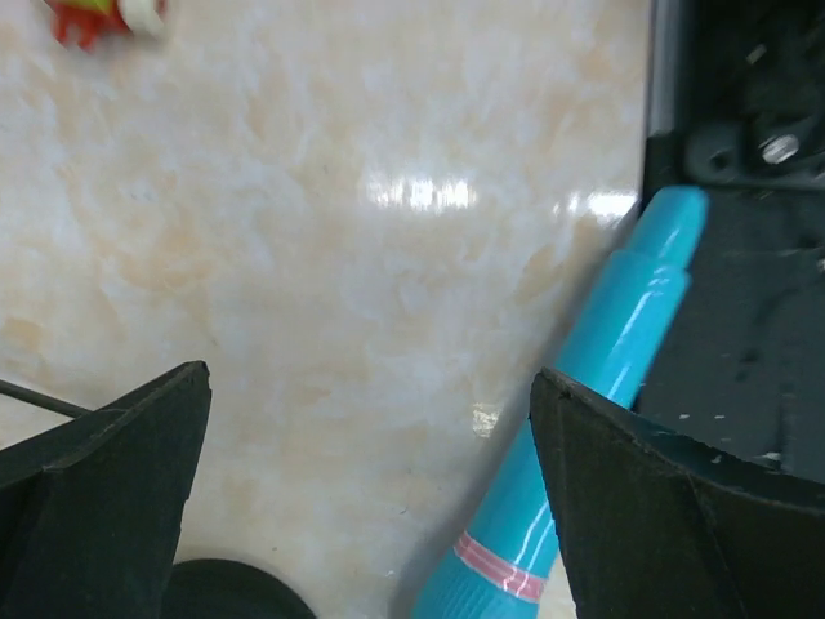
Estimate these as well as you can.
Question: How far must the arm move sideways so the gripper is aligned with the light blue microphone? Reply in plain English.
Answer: For the light blue microphone: 4.5 cm to the right.

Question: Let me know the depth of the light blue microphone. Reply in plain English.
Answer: I'd say 20.6 cm.

